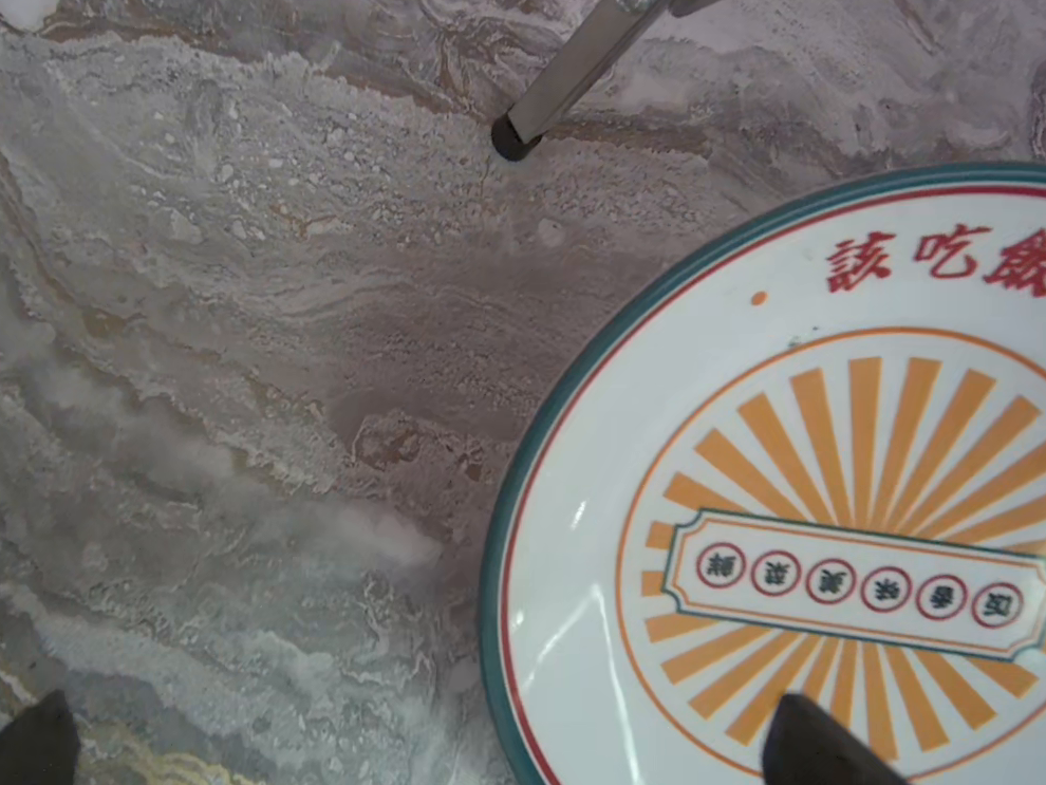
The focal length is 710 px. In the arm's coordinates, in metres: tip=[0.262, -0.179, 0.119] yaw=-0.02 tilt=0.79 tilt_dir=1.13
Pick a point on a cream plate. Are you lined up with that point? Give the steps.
Cream plate: pixel (854, 488)
Going straight down, the gripper lands at: (258, 624)
Offset right in the picture: about 0.127 m
Offset up in the picture: about 0.033 m
Picture right, in the arm's axes = (cos(yaw), sin(yaw)) = (cos(-0.02), sin(-0.02)) = (1.000, -0.020)
Picture up, in the arm's axes = (-sin(yaw), cos(yaw)) = (0.020, 1.000)
Move = offset right * picture right + offset up * picture up = 0.127 * (1.000, -0.020) + 0.033 * (0.020, 1.000) = (0.128, 0.030) m
Goal = tip + move = (0.262, -0.179) + (0.128, 0.030) = (0.390, -0.149) m
Length of the move = sqrt(0.128^2 + 0.030^2) = 0.131 m
Lined up (within 0.02 m)? 0.131 >= 0.02, so no
